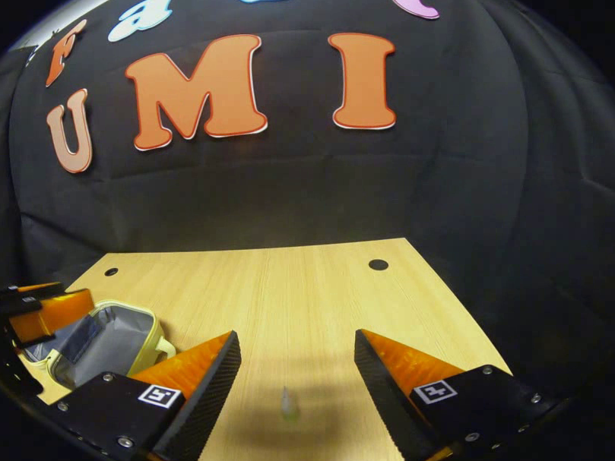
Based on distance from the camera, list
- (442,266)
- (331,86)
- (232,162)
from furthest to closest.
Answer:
1. (442,266)
2. (232,162)
3. (331,86)

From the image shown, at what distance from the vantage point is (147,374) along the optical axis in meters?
0.079

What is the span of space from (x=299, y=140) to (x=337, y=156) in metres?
0.107

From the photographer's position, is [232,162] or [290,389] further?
[232,162]

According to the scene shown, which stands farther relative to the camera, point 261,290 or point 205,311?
point 261,290

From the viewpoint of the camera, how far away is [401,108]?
1.726 feet

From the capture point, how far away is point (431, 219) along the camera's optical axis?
728mm

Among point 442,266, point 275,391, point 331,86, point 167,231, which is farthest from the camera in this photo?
point 442,266

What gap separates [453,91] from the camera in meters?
0.488

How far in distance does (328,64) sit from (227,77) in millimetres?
242

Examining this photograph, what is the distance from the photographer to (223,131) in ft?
1.747

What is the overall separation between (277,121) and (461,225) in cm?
67.5

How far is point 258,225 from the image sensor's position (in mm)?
701

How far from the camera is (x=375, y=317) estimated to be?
459 mm

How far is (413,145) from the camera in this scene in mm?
587

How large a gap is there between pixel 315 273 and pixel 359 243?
210 mm

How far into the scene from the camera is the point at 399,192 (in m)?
0.669

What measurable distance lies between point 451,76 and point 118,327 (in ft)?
3.662

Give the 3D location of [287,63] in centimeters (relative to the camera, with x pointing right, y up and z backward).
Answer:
(-3.7, 44.6, -44.6)

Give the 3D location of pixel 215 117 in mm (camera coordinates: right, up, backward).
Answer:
(-219, 315, -506)

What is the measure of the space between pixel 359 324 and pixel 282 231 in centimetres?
38.8

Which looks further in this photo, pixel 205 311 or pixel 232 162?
pixel 232 162

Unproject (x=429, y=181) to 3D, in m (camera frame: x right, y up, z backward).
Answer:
(0.367, 0.165, -0.651)
